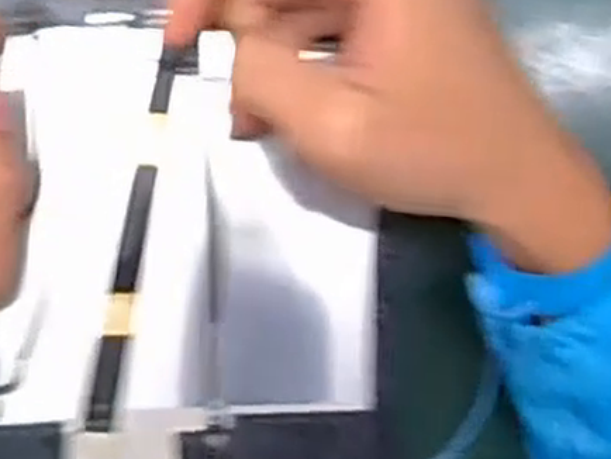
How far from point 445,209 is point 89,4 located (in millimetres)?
148

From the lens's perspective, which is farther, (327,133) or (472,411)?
(472,411)

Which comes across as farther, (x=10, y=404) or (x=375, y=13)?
(x=10, y=404)

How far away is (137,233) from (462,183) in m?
0.122

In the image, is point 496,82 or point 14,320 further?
point 14,320

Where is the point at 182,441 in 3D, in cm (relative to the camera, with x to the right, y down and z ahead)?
(-4.4, 7.6, 38.7)

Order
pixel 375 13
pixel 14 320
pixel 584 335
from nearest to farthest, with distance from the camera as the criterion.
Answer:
pixel 375 13, pixel 584 335, pixel 14 320

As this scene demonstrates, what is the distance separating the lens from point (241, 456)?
392 mm

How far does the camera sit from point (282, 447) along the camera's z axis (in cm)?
39.4

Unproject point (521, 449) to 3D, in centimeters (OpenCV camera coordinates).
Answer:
(8.5, 8.7, 41.9)

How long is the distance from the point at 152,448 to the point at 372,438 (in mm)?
79

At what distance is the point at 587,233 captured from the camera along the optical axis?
34.9 cm

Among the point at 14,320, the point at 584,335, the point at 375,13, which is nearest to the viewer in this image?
the point at 375,13

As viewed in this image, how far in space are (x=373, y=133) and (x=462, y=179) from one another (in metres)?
0.036

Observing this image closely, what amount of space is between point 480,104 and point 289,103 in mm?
61

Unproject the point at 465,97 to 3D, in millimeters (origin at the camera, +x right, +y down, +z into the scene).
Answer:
(49, -40, 325)

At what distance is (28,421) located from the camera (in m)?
0.385

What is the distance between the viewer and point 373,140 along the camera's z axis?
1.021 feet

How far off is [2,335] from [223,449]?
8.7 cm

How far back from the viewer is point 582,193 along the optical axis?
346mm

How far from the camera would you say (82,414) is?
0.387m

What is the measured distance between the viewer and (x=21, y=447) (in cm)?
38.9

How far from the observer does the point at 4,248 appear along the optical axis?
1.164ft
